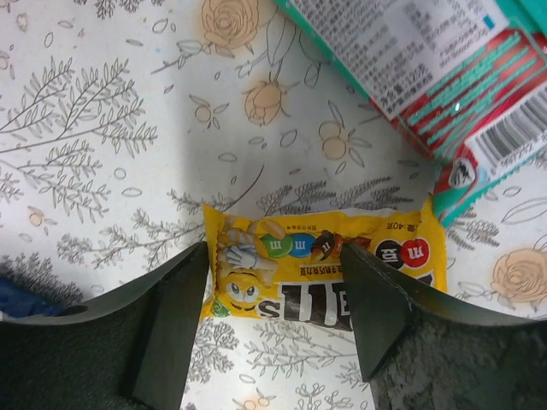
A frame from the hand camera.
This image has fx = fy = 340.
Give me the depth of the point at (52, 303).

That's 20 centimeters.

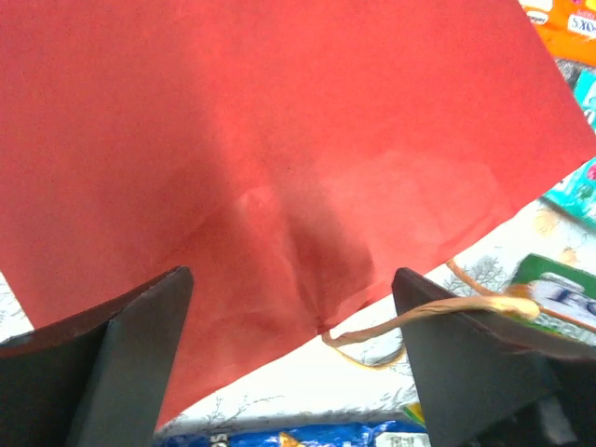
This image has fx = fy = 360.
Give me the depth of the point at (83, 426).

That's 7 centimeters.

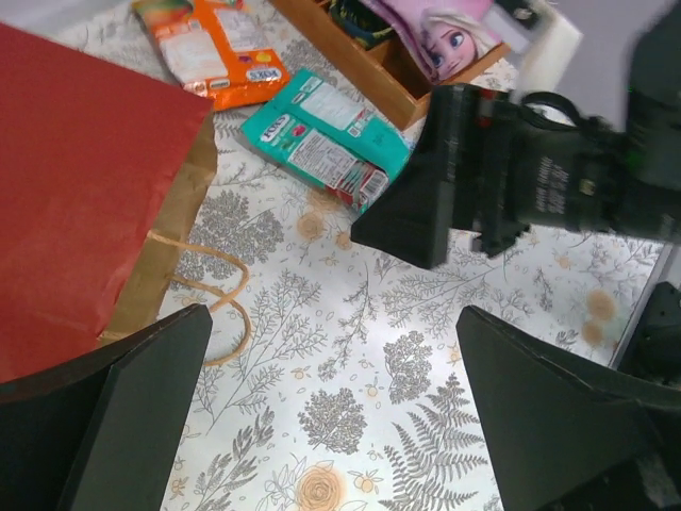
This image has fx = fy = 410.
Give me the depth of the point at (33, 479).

That's 7 centimeters.

